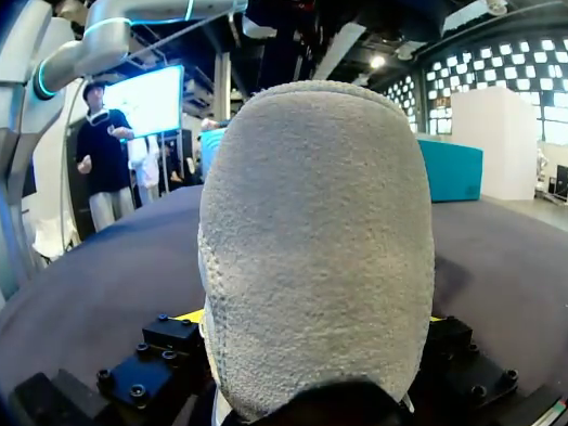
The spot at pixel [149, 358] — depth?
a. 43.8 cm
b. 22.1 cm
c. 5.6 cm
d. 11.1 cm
c
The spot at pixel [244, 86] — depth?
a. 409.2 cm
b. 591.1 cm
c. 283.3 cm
b
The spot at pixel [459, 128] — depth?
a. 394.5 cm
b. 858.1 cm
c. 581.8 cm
a
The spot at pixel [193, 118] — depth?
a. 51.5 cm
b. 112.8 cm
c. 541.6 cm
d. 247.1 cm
c
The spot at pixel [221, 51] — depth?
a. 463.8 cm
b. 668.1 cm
a
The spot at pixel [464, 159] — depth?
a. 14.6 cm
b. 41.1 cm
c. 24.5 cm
b
